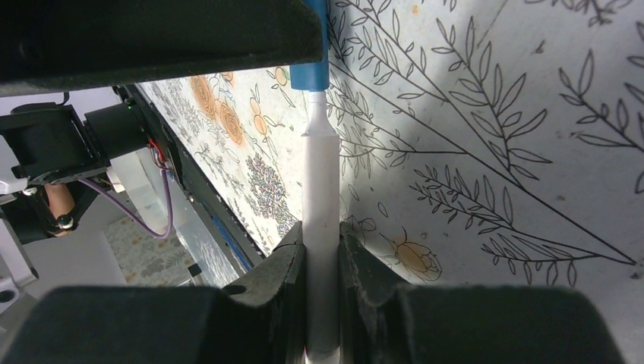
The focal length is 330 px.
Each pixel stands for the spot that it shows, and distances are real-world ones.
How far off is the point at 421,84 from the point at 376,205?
0.051 metres

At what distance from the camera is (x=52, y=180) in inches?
14.15

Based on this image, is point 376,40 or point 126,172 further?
point 126,172

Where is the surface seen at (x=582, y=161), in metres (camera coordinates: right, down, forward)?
(0.051, -0.005, 0.064)

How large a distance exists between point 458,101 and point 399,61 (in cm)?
2.0

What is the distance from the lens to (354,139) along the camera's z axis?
117 millimetres

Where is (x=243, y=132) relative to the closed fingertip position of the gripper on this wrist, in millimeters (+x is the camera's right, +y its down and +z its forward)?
(-48, -50, 48)

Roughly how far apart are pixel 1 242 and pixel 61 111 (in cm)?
47.7

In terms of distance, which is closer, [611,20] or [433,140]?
[611,20]

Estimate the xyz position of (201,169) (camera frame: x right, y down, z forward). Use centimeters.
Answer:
(-12.4, -1.6, 32.9)

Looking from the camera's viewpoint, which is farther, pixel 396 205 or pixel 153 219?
pixel 153 219

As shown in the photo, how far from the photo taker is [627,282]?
0.067 m

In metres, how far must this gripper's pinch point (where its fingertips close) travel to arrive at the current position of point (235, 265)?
0.261

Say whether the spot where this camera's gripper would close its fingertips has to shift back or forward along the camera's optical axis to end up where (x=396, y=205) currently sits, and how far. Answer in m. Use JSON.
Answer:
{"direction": "back", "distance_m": 0.034}

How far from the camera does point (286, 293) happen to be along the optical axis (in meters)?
0.069

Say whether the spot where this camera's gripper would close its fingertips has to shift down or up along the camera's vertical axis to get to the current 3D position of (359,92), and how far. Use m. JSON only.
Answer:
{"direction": "up", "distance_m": 0.048}

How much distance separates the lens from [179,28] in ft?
0.272

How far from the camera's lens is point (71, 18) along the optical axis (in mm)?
77

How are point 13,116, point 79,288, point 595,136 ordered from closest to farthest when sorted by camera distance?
1. point 79,288
2. point 595,136
3. point 13,116

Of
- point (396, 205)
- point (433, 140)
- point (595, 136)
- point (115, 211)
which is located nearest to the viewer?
point (595, 136)

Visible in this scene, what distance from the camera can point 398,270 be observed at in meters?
0.131

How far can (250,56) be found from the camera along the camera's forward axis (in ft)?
0.292

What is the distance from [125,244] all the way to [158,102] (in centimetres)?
230.1

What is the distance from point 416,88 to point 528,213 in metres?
0.042

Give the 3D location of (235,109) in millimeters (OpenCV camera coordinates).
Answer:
(-53, -45, 193)

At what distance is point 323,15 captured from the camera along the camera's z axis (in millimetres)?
96
